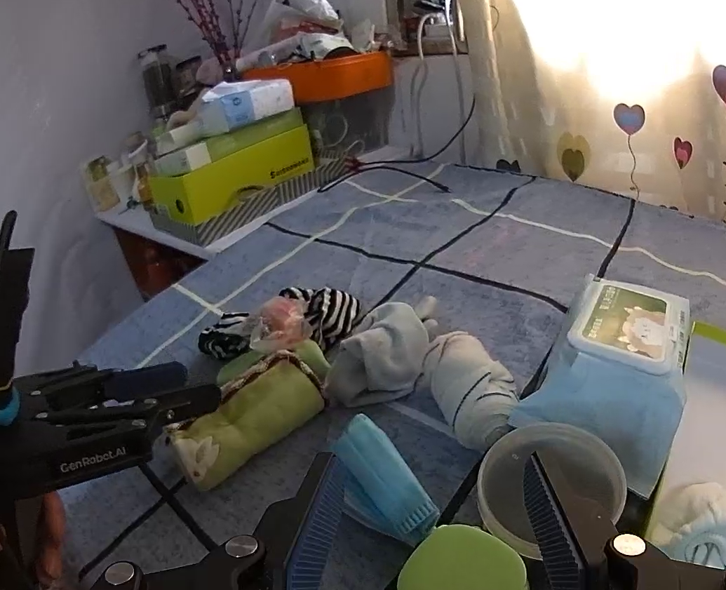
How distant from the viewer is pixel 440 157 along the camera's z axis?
2.388 feet

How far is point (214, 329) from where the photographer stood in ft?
1.15

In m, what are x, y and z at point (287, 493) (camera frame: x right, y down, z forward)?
(-0.051, 0.122, 0.248)

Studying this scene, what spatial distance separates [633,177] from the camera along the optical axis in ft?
1.72

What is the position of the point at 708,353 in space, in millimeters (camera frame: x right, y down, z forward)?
(267, 38, 256)

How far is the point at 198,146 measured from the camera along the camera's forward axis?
0.61m

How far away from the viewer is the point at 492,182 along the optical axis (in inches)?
24.08

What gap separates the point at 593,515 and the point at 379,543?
0.17 meters

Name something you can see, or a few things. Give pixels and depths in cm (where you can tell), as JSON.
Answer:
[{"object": "towel", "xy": [254, 417], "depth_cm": 27.1}, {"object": "green square case", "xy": [464, 589], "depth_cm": 13.3}, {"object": "round clear tub", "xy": [507, 479]}, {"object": "blue face mask", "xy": [387, 484], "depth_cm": 20.9}]

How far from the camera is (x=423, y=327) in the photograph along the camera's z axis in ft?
0.98

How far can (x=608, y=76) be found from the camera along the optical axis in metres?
0.49

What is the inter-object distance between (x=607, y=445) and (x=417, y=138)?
802 millimetres

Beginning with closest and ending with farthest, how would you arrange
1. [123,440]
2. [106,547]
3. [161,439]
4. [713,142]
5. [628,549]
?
[628,549] < [123,440] < [106,547] < [161,439] < [713,142]

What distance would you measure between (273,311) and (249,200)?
37.1 centimetres

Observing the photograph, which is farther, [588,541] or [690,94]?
[690,94]

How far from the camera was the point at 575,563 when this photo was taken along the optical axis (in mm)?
62

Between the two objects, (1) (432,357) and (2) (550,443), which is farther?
(1) (432,357)

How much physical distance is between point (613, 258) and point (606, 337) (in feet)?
0.78
